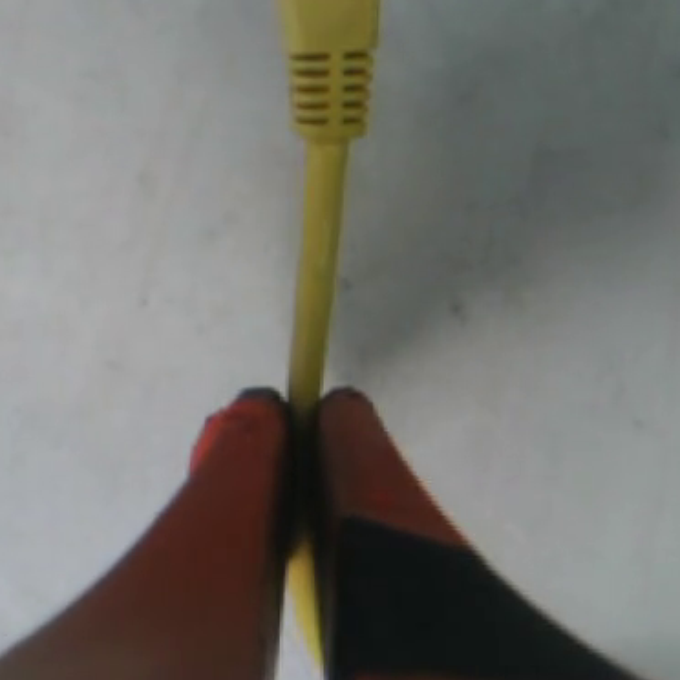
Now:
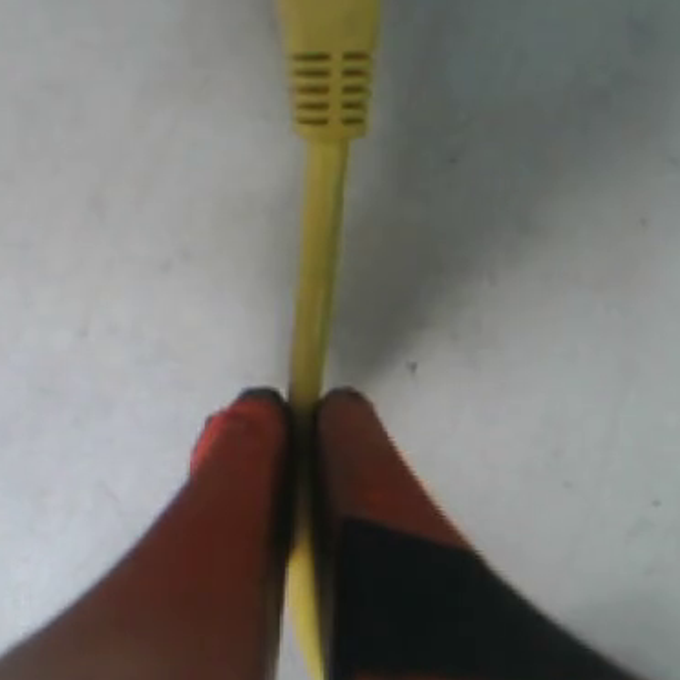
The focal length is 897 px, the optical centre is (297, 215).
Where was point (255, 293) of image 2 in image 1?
[288, 259]
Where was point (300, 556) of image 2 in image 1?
moved
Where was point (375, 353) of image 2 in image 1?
[407, 311]
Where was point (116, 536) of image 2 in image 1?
hidden
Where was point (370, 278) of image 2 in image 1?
[394, 238]
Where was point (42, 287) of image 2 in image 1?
[98, 267]
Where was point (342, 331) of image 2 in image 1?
[373, 291]
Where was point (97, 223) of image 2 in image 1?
[143, 204]
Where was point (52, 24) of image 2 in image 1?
[97, 32]
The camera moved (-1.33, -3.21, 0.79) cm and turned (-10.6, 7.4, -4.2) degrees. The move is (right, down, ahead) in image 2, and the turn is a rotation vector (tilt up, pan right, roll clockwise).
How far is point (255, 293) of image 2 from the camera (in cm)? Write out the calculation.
In image 1: (288, 259)
Lens distortion: small
Corrected for the turn = (288, 259) rotated by (10.6, -7.4, 4.2) degrees = (173, 87)
Disparity in y = 87 - 293 = -206 px
Pixels from centre = 87 - 215 = -128 px
Depth = (focal length × move down - pixels from centre × move ahead) / disparity = (897 × (-3.21) - (-128) × 0.79) / (-206) = (-2879.37 - (-101.12)) / (-206) = -2778.25 / (-206) = 13.5 cm
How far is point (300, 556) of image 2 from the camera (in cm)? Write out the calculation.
In image 1: it moved, so can't triangulate
Depth ≈ 11.1 cm
